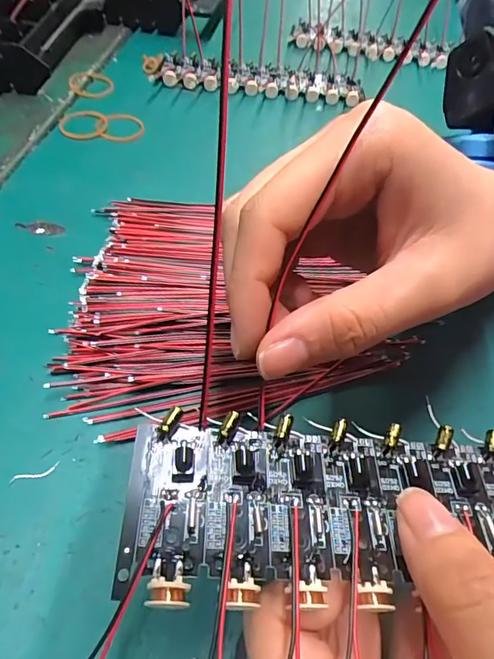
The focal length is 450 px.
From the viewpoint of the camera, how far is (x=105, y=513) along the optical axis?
6.47 inches

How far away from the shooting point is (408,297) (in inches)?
4.96

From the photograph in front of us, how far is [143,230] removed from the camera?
240mm

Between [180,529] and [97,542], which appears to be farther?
[97,542]

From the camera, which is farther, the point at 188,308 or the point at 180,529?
the point at 188,308

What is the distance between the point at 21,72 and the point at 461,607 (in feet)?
1.23

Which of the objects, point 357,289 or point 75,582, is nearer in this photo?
point 357,289

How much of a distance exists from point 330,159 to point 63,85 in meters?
0.29

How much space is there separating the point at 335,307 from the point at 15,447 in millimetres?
136

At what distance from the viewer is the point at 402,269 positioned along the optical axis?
0.423 feet

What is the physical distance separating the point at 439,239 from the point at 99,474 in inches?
5.72

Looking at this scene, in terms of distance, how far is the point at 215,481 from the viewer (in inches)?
4.61

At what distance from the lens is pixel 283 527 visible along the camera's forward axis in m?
0.11

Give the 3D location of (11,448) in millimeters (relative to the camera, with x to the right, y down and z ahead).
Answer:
(-91, 46, 175)

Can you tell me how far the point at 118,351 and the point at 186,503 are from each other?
0.10 metres

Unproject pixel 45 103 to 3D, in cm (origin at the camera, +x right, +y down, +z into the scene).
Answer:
(-14.2, -15.9, 31.7)

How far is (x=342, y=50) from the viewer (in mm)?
410

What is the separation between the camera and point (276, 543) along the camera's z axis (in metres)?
0.11

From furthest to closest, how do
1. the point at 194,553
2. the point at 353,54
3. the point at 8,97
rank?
the point at 353,54, the point at 8,97, the point at 194,553

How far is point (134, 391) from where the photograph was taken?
0.626 feet

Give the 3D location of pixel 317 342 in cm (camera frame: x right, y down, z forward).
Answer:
(1.9, 0.4, 12.4)

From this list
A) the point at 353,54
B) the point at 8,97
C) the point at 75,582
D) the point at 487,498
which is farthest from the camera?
the point at 353,54
